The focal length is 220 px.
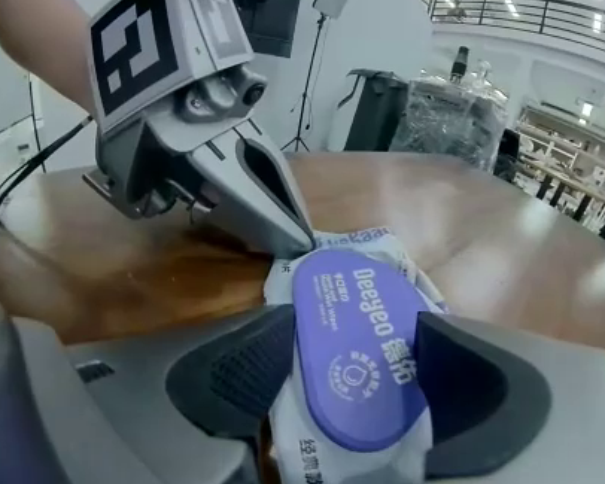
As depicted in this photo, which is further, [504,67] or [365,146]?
[504,67]

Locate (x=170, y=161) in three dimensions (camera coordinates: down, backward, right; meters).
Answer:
(-0.043, -0.121, -0.077)

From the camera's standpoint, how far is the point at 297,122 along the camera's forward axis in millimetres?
1937

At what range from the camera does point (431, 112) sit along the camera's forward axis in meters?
0.951

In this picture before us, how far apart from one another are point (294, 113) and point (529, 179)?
4.652m

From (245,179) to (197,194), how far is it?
0.031 metres

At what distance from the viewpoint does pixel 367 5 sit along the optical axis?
1428 millimetres

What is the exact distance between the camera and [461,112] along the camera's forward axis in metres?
0.819

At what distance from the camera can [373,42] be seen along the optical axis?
5.688ft

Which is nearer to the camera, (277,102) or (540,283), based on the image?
(540,283)

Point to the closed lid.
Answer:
(356, 335)

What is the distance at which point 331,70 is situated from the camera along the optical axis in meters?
1.740

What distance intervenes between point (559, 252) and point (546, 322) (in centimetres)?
22.0

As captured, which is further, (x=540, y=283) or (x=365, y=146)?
(x=365, y=146)

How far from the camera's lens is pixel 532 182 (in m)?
2.872

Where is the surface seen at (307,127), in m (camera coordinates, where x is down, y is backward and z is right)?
(-1.072, -1.971, 0.015)

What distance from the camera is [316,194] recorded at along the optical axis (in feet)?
0.985

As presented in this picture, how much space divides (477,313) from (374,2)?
110.81 inches
